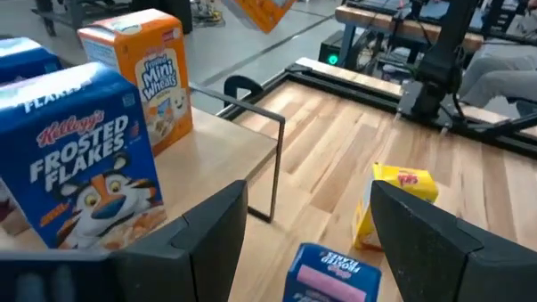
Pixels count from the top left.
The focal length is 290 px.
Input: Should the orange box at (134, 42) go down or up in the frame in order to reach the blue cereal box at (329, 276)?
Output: down
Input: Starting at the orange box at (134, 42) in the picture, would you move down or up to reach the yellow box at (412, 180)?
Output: down
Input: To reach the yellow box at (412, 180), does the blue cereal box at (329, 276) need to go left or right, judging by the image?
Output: right
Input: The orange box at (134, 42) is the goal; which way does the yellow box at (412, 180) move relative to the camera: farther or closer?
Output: closer
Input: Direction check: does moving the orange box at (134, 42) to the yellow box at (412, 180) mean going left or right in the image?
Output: right
